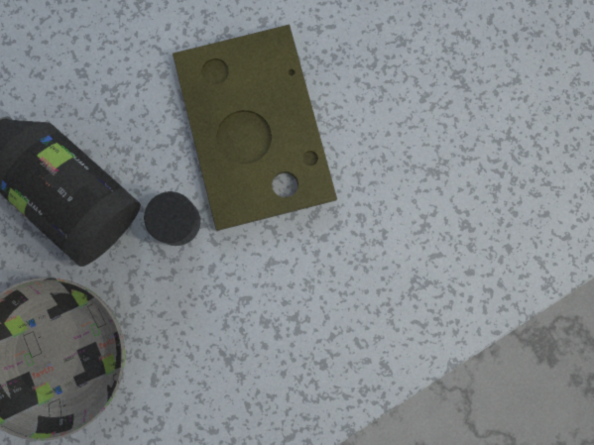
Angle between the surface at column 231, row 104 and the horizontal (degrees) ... 0 deg
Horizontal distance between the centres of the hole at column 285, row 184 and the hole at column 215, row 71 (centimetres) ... 10.8 cm
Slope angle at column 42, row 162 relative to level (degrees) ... 16 deg
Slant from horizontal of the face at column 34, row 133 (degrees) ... 38 deg
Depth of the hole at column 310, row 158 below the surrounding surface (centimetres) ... 0.5 cm
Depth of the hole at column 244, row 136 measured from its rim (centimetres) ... 0.5 cm
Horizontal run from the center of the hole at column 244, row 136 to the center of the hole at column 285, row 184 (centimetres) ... 5.0 cm
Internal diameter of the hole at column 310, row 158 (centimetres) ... 1.2 cm
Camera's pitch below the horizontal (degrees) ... 84 deg
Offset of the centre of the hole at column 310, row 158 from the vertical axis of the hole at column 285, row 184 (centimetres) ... 2.9 cm
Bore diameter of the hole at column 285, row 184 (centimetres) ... 2.1 cm
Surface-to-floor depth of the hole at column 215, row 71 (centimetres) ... 0.4 cm
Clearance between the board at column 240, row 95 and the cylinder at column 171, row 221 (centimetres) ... 1.0 cm
